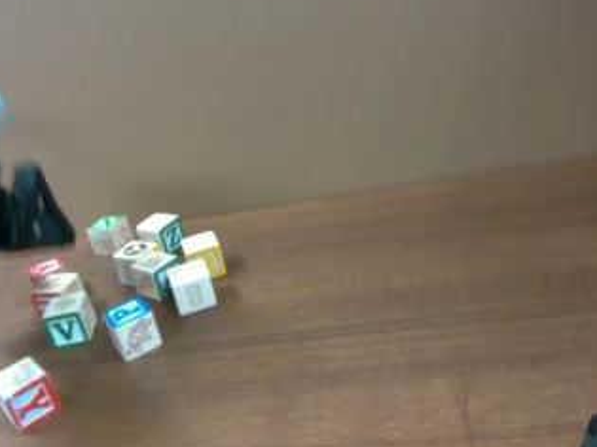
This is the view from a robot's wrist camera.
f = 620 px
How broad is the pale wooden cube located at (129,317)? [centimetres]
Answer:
The real-world width of the pale wooden cube located at (129,317) is close to 3.1cm.
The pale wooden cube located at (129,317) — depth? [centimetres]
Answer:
The distance between the lens and the pale wooden cube located at (129,317) is 43.5cm.
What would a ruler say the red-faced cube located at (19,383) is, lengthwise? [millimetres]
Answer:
Judging from the image, the red-faced cube located at (19,383) is about 43mm long.
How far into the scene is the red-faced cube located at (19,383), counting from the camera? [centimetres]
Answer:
From the lens, the red-faced cube located at (19,383) is about 38.3cm away.
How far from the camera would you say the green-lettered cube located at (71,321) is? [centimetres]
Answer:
From the lens, the green-lettered cube located at (71,321) is about 45.9cm away.
